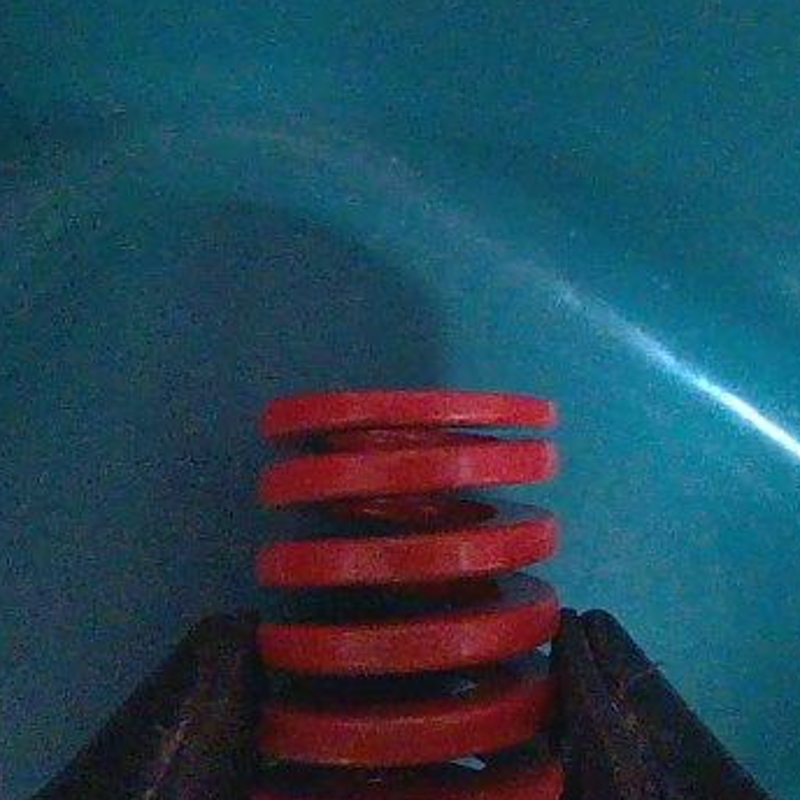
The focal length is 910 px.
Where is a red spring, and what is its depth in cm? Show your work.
Position in the image: (415, 768)
Endpoints: (258, 632), (548, 638)
Size in pixels = sqrt((548 - 258)**2 + (638 - 632)**2) = 290 px
Real size ~ 2.6 cm
Depth = focal length * real size / size in pixels = 910 * 2.6 / 290 = 8.2 cm
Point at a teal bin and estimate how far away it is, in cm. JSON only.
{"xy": [103, 110], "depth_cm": 10.4}
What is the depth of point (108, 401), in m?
0.11
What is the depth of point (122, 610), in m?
0.10
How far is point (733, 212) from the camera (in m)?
0.09
